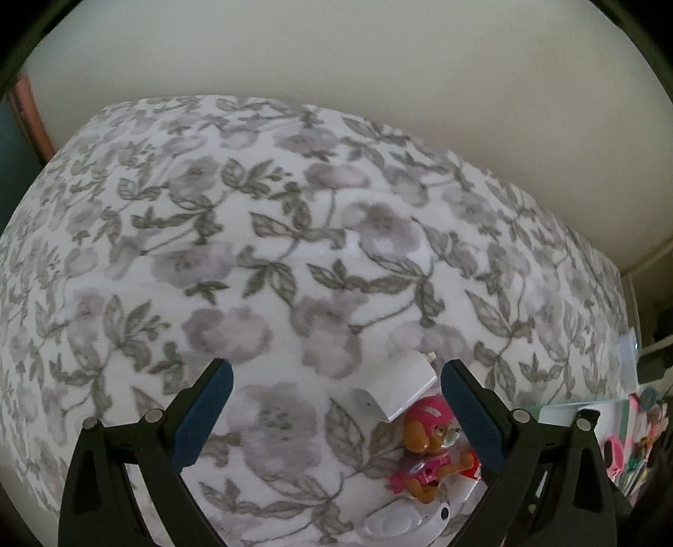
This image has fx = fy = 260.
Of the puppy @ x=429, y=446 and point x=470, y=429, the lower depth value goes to point x=470, y=429.
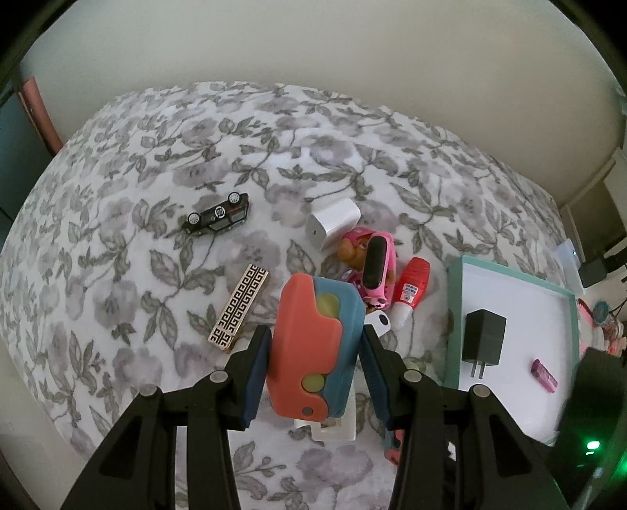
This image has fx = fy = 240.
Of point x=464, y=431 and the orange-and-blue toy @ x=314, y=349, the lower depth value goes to point x=464, y=431.
